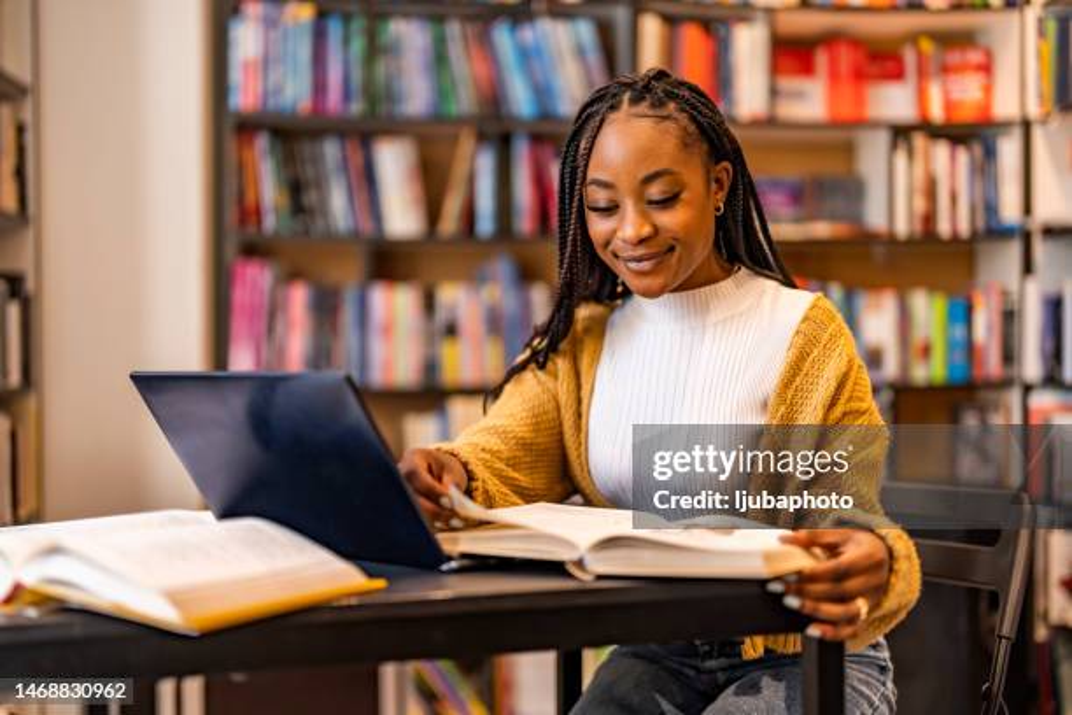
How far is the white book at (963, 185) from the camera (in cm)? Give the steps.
Edge pixels: (961, 144), (963, 238)
True size ≈ 25.7 cm
Apparent size = √((963 − 961)² + (238 − 144)²) = 94 px
Focal length ≈ 1210 px
Distance from the camera = focal length × true size / apparent size = 1210 × 25.7 / 94 = 330.8 cm
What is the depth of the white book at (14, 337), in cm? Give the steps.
Edge pixels: (13, 297), (13, 389)
True size ≈ 20.5 cm
Apparent size = 389 − 297 = 92 px
Distance from the camera = focal length × true size / apparent size = 1210 × 20.5 / 92 = 269.6 cm
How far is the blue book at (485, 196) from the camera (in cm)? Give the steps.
Edge pixels: (485, 140), (484, 239)
True size ≈ 25.3 cm
Apparent size = √((485 − 484)² + (239 − 140)²) = 99 px
Distance from the camera = focal length × true size / apparent size = 1210 × 25.3 / 99 = 309.2 cm
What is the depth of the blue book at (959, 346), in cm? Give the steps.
Edge pixels: (959, 295), (958, 384)
True size ≈ 24.2 cm
Apparent size = √((959 − 958)² + (384 − 295)²) = 89 px
Distance from the camera = focal length × true size / apparent size = 1210 × 24.2 / 89 = 329.0 cm
